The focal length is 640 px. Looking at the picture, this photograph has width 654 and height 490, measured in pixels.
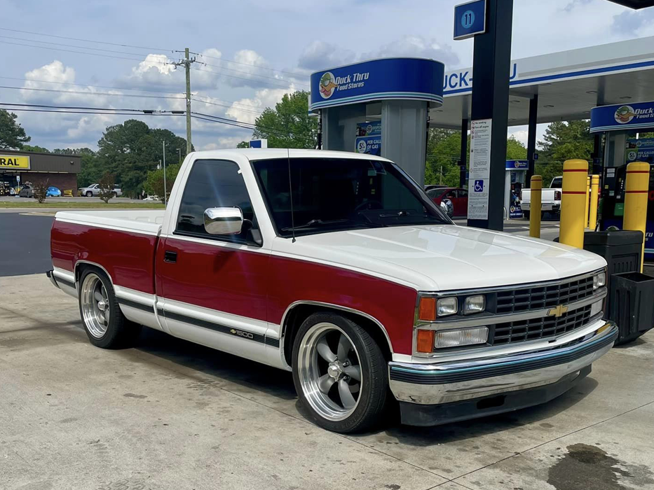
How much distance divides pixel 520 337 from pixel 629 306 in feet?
9.87

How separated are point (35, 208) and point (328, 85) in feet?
98.6

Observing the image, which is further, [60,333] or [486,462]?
[60,333]

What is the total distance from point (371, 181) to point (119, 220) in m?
2.43

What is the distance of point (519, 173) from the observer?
33678mm

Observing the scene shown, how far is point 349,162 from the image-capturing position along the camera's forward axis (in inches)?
213

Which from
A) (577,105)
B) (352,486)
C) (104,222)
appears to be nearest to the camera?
(352,486)

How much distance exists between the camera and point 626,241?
664 cm

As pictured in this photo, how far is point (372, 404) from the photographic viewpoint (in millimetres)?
3902

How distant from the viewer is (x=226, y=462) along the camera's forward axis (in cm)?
373

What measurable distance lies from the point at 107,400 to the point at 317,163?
2436 millimetres

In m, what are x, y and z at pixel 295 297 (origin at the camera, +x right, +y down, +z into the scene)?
(-0.21, 0.35, 4.26)

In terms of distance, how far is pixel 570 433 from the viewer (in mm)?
4163

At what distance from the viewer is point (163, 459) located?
377 centimetres

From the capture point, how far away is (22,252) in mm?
15083

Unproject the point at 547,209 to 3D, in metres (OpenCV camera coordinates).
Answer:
(10.99, -1.77, 31.95)

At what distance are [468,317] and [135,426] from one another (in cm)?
232

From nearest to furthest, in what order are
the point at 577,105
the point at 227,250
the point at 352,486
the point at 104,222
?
1. the point at 352,486
2. the point at 227,250
3. the point at 104,222
4. the point at 577,105

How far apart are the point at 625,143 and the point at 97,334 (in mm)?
13446

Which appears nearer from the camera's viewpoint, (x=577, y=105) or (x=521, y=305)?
(x=521, y=305)

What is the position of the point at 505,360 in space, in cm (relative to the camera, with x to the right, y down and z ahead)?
(104, 68, 373)

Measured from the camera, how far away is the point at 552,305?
3.98 m

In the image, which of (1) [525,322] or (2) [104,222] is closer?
(1) [525,322]
